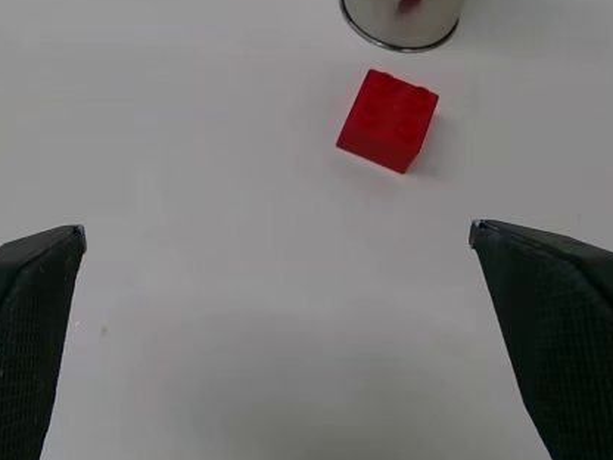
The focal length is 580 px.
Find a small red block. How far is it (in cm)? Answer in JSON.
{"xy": [394, 109], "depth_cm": 23.9}
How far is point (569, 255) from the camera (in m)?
0.077
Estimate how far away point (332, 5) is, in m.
0.289
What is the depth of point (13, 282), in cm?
7.2
